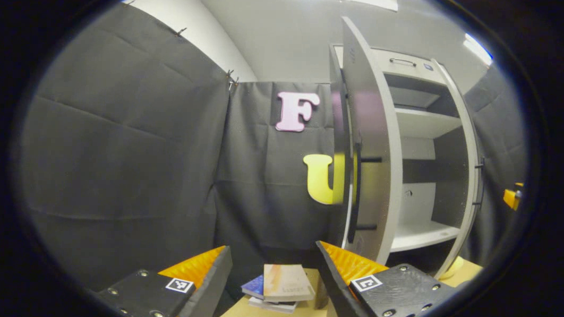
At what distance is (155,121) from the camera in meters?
0.292

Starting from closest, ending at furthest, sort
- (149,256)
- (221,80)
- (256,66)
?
(149,256) → (221,80) → (256,66)

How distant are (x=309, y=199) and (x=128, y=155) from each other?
460 millimetres

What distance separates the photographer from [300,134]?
483mm

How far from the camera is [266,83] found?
55.4 centimetres

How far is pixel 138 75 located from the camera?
22.1 centimetres

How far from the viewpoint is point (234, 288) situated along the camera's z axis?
440 millimetres

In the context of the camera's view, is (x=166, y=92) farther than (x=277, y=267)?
No

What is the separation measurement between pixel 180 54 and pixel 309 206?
0.610 meters

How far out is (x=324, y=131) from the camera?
0.474m

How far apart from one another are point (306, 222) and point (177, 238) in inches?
14.22

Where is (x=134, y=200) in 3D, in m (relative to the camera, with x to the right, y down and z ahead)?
(-0.304, 0.099, 0.242)

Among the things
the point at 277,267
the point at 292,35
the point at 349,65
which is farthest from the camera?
the point at 292,35

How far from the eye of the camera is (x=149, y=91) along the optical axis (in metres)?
0.262

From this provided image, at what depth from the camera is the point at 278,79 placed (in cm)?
140.3

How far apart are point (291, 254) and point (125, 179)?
1.652 feet

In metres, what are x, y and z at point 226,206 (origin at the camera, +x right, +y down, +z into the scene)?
(-0.159, 0.159, 0.454)

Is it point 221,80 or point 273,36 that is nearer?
point 221,80

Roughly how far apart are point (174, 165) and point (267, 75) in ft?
4.325

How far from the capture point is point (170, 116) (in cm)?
33.0

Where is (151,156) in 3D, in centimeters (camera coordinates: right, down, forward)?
(-28.0, -0.7, 28.8)

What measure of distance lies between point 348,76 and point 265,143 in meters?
0.336

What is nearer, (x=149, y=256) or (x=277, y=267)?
(x=149, y=256)
